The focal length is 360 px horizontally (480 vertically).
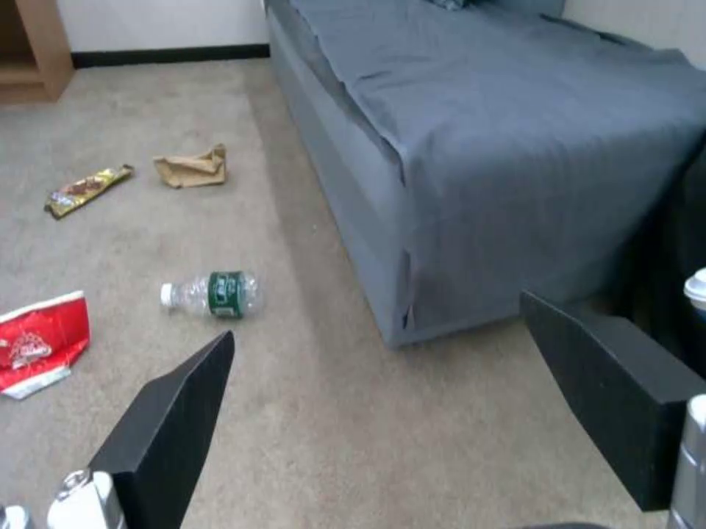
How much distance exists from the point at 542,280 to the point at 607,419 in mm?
524

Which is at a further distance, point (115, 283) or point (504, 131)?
point (115, 283)

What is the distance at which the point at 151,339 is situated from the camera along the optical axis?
62.1 centimetres

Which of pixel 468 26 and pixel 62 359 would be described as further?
pixel 468 26

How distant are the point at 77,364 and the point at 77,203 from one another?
413 mm

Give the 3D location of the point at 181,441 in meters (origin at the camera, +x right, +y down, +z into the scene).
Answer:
(-0.041, 0.033, 0.086)

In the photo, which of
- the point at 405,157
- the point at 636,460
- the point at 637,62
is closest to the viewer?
the point at 636,460

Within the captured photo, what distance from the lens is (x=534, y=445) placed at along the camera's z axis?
526 mm

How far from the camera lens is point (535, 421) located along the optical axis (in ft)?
1.80

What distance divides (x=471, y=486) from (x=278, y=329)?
364 millimetres

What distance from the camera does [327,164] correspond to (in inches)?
31.46

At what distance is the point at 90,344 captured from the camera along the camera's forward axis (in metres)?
0.61

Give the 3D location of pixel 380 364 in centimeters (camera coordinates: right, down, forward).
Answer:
(4.6, 13.2, 61.1)

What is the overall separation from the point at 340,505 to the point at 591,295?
1.709 ft

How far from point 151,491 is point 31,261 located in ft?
2.96

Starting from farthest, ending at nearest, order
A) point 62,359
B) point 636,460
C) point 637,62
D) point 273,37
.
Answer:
point 273,37 → point 637,62 → point 62,359 → point 636,460

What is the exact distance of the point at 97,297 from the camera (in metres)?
0.68

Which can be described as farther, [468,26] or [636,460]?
[468,26]

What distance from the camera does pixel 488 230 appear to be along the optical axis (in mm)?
476

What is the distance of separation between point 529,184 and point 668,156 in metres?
0.25

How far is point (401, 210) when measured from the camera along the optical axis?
1.518ft

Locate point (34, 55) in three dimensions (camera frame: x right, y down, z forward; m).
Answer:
(-1.051, -0.506, 1.180)

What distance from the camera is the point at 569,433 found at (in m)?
0.54
